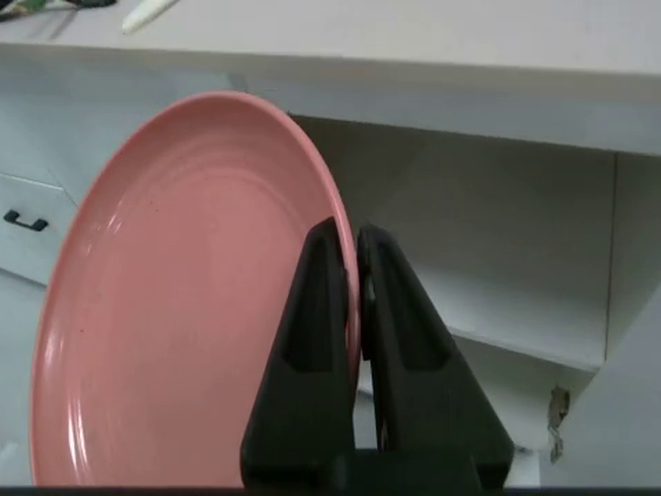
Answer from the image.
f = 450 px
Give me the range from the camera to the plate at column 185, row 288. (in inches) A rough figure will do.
I'd say 6 in.
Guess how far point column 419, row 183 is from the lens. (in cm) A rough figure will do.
Roughly 74 cm from the viewpoint.
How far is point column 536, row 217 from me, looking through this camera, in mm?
Roughly 656 mm.
